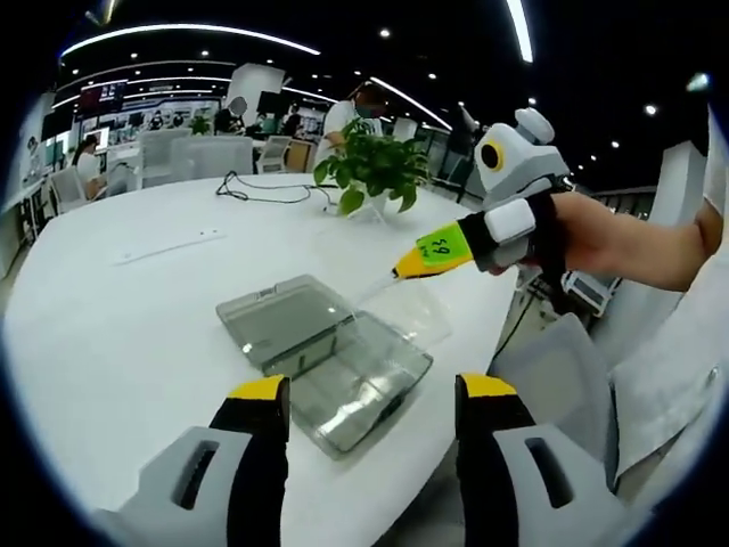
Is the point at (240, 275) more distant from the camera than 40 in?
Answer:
No
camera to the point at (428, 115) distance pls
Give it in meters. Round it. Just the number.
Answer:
4.61
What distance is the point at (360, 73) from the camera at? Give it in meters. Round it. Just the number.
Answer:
3.88
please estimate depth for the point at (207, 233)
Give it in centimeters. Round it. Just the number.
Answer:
46
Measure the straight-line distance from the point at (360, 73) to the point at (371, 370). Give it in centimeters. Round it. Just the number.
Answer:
570
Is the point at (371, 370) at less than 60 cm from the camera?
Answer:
Yes
